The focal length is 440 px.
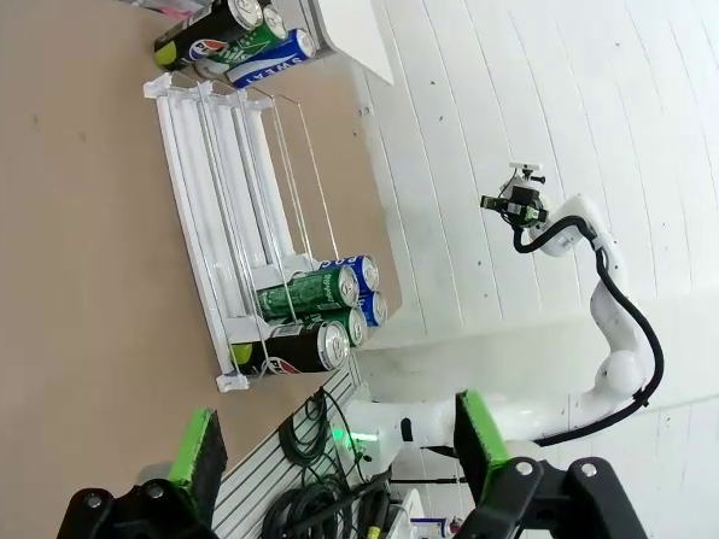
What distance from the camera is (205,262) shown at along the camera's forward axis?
495 millimetres

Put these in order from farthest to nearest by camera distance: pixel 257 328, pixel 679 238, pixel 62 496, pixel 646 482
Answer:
pixel 646 482
pixel 679 238
pixel 257 328
pixel 62 496

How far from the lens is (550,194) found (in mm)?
1841

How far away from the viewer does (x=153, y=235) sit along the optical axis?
0.437 m

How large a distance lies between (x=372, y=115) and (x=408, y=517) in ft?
5.762

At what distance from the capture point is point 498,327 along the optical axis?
2.007m

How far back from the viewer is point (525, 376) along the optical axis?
6.517 ft

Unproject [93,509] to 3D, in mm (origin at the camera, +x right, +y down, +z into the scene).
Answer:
(-63, 57, 79)

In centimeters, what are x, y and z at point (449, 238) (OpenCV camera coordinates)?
(42.3, -14.8, 203.0)

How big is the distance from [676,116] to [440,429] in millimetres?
1799

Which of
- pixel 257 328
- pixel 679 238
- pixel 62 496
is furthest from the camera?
pixel 679 238

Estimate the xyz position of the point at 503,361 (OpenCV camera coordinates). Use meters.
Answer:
(0.701, 0.443, 2.018)

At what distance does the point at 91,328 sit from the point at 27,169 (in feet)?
0.520

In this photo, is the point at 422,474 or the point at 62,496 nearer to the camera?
the point at 62,496

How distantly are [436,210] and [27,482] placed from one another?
1.946 m

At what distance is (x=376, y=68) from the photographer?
1.387 meters

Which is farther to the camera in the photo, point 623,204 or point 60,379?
point 623,204

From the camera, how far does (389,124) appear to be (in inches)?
80.57

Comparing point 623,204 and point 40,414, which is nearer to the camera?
point 40,414

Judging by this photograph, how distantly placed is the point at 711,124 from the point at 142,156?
2.262 meters

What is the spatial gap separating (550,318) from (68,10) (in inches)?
80.78

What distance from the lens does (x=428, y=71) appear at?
1923 mm

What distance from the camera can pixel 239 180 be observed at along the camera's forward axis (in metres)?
0.581
